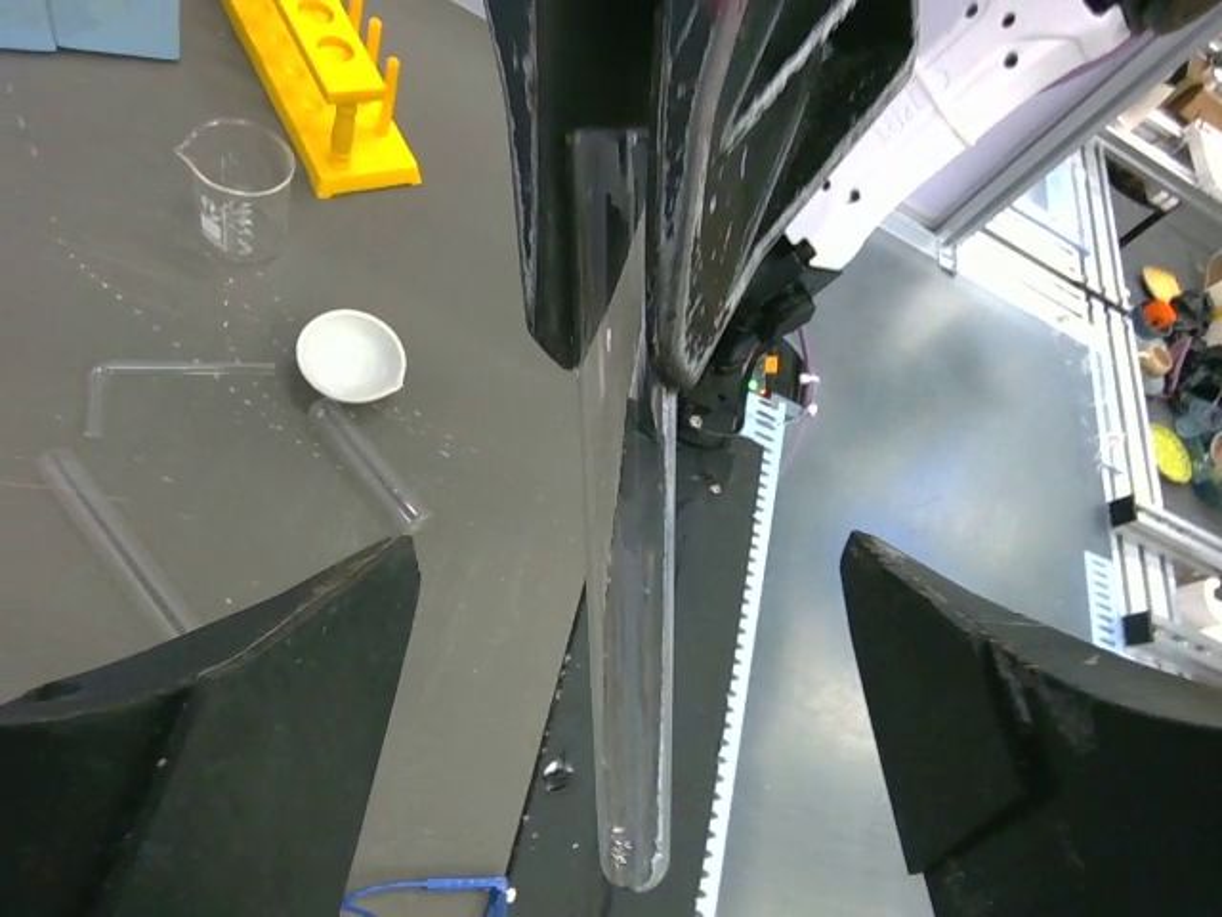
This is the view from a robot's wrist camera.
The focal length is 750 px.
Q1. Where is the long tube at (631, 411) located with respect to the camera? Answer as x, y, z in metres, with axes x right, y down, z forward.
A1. [0.002, -0.008, 0.129]

